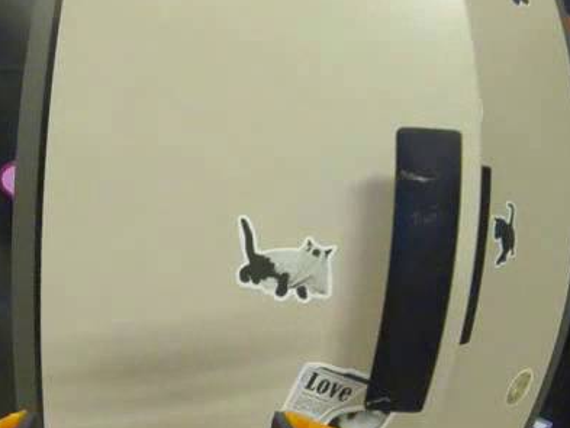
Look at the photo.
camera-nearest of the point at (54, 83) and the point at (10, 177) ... The point at (54, 83)
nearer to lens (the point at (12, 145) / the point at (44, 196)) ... The point at (44, 196)
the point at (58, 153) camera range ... 25.5 cm
